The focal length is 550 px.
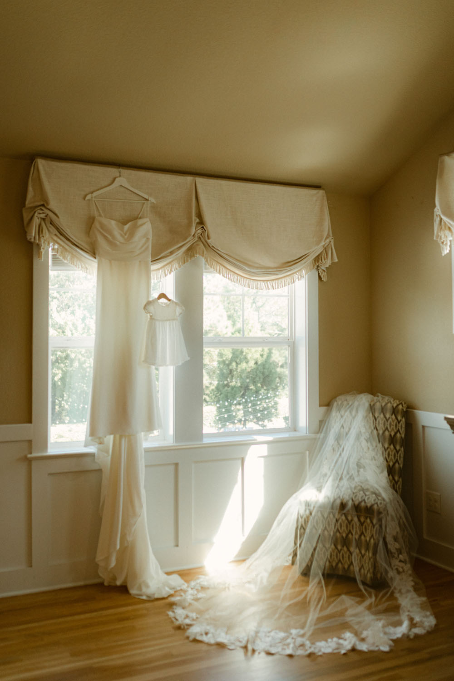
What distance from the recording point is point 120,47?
8.54 ft

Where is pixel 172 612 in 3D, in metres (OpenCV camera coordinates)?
(-0.28, 1.41, 2.85)

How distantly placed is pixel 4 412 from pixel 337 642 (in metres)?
2.12

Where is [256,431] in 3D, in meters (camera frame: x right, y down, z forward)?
(0.21, 0.64, 3.84)

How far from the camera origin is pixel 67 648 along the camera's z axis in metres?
2.52

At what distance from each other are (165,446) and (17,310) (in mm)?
1211

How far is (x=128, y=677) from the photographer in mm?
2297

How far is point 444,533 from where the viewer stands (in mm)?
3451

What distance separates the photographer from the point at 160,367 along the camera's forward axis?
142 inches

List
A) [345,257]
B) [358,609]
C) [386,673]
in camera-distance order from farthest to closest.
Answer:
[345,257] → [358,609] → [386,673]

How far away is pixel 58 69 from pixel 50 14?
0.99 feet

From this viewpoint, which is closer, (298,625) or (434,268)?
(298,625)

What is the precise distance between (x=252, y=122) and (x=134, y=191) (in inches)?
32.0

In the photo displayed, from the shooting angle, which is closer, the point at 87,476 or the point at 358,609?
the point at 358,609

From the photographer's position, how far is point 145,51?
264 centimetres

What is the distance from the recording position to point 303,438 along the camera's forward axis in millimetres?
3811

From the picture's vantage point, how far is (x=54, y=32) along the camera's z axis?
2484mm

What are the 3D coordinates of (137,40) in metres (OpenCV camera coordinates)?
(-0.42, -1.41, 2.58)

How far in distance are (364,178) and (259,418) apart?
1.85 meters

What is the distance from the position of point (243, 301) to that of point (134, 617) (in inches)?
80.8

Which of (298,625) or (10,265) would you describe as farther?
(10,265)

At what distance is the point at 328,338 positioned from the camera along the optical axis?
3.95 metres

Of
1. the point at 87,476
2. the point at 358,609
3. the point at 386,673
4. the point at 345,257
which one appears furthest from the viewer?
the point at 345,257
